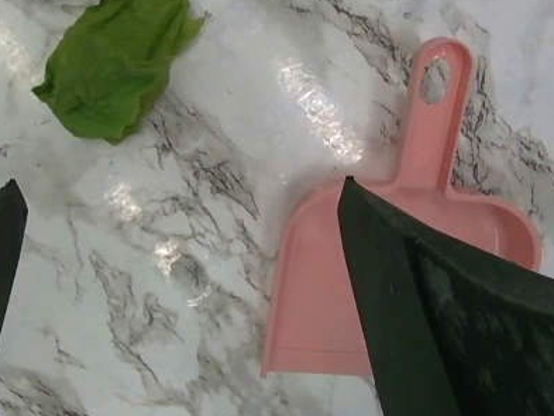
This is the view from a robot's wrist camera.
1. Which way, left or right in the camera view, would the handle need to slide to close the horizontal gap with the pink dustpan?
left
2. If this shot were printed on clear film and looked at from the back, would the handle appear on the right or left of the pink dustpan?
left
3. Which is nearer to bumping into the top border of the picture: the handle or the pink dustpan?
the handle
